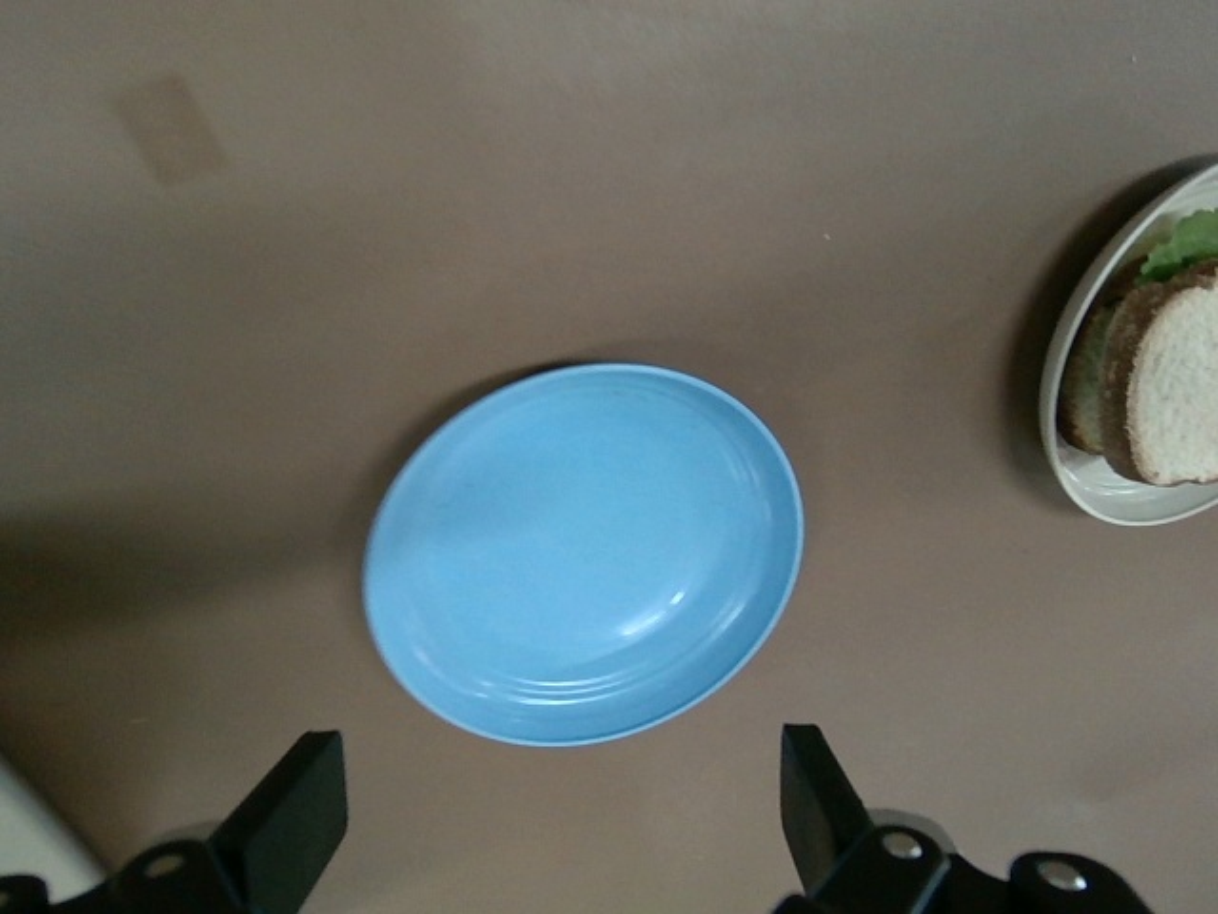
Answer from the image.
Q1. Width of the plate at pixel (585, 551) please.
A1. 7.8 inches

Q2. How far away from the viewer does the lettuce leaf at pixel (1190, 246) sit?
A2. 13.3 inches

